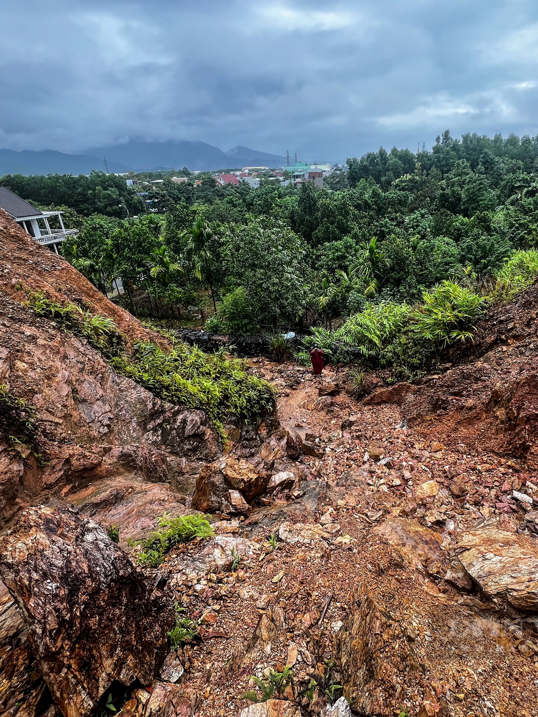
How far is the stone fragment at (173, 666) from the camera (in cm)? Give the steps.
Opposite edges: (172, 649), (172, 683)
True size ≈ 23.7 cm
Size in the image = 683 - 649 = 34 px
Focal length ≈ 360 px
Distance from the camera = focal length · true size / size in the image = 360 · 23.7 / 34 = 250.9 cm
